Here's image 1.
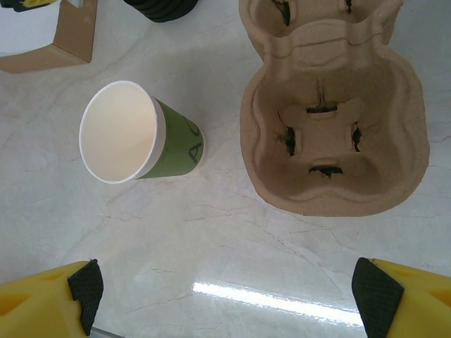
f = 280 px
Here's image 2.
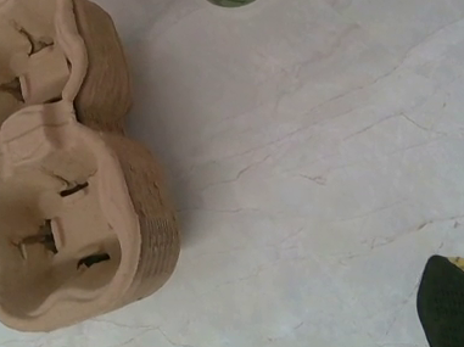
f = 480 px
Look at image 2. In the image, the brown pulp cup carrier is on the left.
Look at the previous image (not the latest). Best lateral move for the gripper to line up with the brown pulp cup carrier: right.
